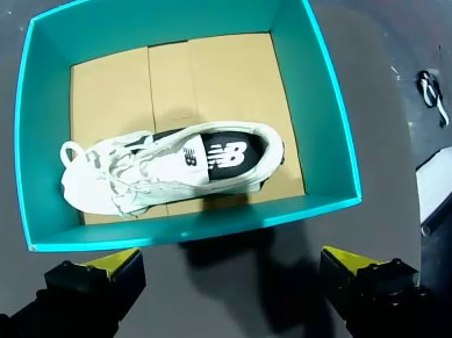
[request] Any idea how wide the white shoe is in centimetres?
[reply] To fit around the white shoe, the fingers should spread 7.6 centimeters.
